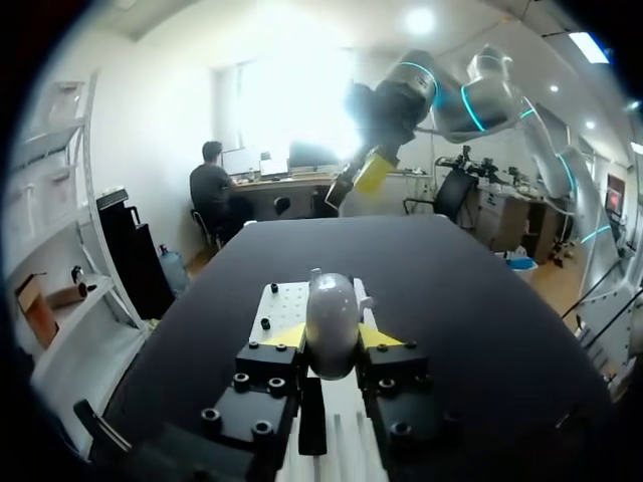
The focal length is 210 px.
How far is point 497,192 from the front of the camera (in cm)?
125.7

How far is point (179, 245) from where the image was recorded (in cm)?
186.8

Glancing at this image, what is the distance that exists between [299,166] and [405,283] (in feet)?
7.21

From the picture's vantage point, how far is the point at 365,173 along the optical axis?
192 mm

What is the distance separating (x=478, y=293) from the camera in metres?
0.28

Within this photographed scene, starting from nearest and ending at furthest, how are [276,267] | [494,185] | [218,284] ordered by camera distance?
1. [218,284]
2. [276,267]
3. [494,185]

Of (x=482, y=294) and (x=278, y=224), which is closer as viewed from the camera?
(x=482, y=294)

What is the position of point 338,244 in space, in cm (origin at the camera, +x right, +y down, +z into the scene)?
(1.6, -0.3, 49.0)

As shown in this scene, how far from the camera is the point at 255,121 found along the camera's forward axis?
2434 mm

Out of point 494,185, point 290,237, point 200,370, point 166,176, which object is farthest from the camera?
point 166,176

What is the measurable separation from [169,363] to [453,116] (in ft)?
1.87

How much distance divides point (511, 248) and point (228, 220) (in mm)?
2616

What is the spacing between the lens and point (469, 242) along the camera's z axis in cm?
46.2

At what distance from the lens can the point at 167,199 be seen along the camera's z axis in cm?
165.7

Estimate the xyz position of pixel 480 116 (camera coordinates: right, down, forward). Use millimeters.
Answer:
(248, -214, 235)

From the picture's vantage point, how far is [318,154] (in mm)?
2202

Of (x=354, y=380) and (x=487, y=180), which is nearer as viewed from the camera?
(x=354, y=380)

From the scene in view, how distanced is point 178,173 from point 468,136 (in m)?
2.52

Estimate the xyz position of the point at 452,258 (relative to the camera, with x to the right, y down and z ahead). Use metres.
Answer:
(0.255, 0.027, 0.393)

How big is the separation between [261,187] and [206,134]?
4.429 ft

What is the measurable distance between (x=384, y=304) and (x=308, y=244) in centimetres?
26.2

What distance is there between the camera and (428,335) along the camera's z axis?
223 millimetres

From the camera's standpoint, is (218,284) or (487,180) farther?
(487,180)
